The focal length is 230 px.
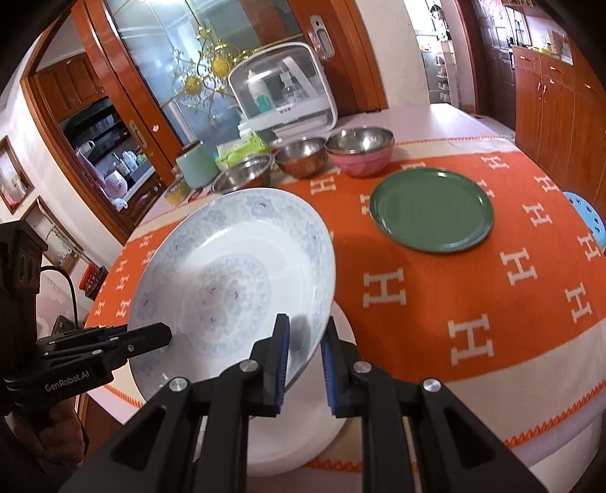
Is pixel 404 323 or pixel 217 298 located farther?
pixel 404 323

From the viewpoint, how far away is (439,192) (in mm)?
281

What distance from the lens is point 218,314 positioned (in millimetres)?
155

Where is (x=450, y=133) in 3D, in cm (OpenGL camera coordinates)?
(34.4, 29.9, -40.0)

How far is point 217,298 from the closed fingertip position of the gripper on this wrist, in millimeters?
74

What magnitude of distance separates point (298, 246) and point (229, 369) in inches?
3.67

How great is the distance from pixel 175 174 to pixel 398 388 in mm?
993

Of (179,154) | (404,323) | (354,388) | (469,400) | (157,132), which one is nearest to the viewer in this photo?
(354,388)

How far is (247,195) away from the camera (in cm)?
17.8

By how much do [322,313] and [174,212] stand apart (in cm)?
65.2

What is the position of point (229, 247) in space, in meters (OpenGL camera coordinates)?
(-0.062, 0.011, -0.184)

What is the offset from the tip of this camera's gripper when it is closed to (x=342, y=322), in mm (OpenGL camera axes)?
(35, -21, -79)

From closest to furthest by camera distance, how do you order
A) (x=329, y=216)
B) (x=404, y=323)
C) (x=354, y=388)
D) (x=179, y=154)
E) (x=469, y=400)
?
(x=354, y=388)
(x=469, y=400)
(x=404, y=323)
(x=329, y=216)
(x=179, y=154)

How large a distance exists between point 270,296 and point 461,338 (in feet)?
0.580

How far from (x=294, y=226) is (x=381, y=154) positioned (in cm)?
25.2

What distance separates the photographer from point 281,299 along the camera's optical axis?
14.1cm

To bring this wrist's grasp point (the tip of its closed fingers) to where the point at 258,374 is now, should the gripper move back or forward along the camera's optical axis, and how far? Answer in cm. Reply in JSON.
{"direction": "back", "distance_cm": 5.7}

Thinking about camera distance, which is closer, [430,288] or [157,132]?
[430,288]

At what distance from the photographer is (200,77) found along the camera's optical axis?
57.0cm

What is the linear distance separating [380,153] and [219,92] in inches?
26.78

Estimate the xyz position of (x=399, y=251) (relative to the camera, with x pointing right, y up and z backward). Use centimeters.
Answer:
(11.3, 1.1, -25.8)

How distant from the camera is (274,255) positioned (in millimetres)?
160

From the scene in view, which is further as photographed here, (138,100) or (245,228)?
(138,100)

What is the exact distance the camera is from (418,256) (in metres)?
0.245

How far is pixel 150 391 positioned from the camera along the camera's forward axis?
4.58 inches

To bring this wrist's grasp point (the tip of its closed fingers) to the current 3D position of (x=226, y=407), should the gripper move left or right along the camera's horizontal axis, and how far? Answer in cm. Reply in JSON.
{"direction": "left", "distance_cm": 2.3}

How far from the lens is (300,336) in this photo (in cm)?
11.7
